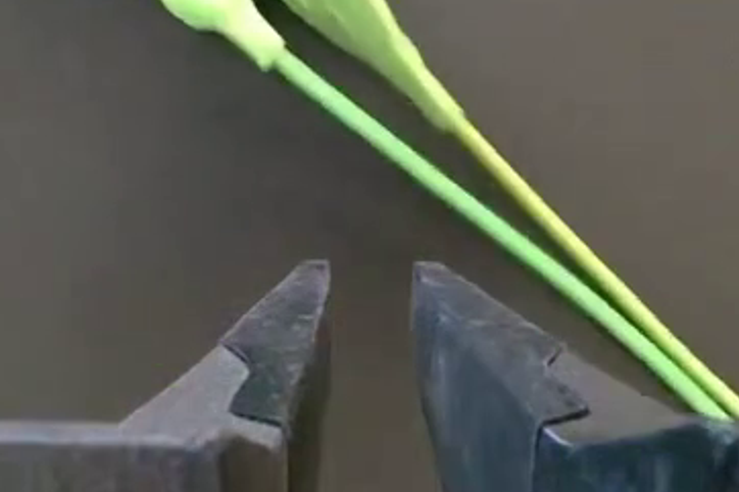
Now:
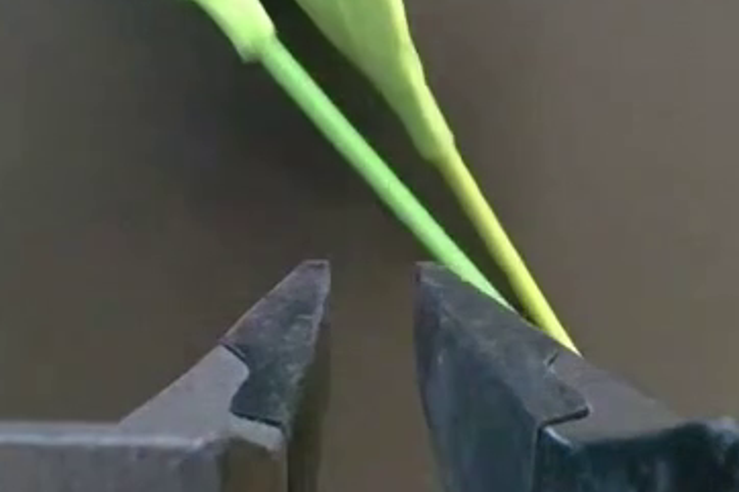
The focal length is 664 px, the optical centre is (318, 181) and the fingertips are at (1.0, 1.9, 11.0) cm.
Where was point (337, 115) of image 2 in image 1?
[353, 106]
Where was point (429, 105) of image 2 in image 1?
[432, 83]
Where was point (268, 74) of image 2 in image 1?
[288, 81]
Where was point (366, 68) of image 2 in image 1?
[369, 59]
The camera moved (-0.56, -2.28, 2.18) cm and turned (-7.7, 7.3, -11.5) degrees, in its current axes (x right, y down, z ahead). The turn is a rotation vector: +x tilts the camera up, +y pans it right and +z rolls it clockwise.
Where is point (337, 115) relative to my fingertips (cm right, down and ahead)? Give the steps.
Match in image 1: (353, 106)
Lens distortion: small
Without the rotation = (353, 106) rotated by (7.7, -7.3, 11.5) degrees = (292, 14)
Shift in y = 14 - 115 = -101 px
Pixels from centre = 14 - 181 = -167 px
Depth = (focal length * move down - pixels from centre * move ahead) / shift = (664 * (-2.28) - (-167) * 2.18) / (-101) = (-1513.92 - (-364.06)) / (-101) = -1149.86 / (-101) = 11.4 cm
Right of the camera = (x - centre x) * depth / focal length = (337 - 318) * 11.4 / 664 = 0.3 cm
Down from the camera = (y - centre y) * depth / focal length = (115 - 181) * 11.4 / 664 = -1.1 cm
Offset = (right, down, depth) - fingertips = (0.3, -1.1, 11.4) - (1.0, 1.9, 11.0) = (-0.7, -3.0, 0.4) cm
Is that point where the fingertips would close? no
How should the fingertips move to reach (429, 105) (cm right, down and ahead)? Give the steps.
Match in image 1: (432, 83)
Lens distortion: small
Without the rotation = (432, 83) rotated by (7.7, -7.3, 11.5) degrees = (375, 9)
Shift in y = 9 - 105 = -96 px
Pixels from centre = 9 - 181 = -172 px
Depth = (focal length * move down - pixels from centre * move ahead) / shift = (664 * (-2.28) - (-172) * 2.18) / (-96) = (-1513.92 - (-374.96)) / (-96) = -1138.96 / (-96) = 11.9 cm
Right of the camera = (x - centre x) * depth / focal length = (429 - 318) * 11.9 / 664 = 2.0 cm
Down from the camera = (y - centre y) * depth / focal length = (105 - 181) * 11.9 / 664 = -1.4 cm
Offset = (right, down, depth) - fingertips = (2.0, -1.4, 11.9) - (1.0, 1.9, 11.0) = (1.0, -3.3, 0.9) cm
Is that point where the fingertips would close? no
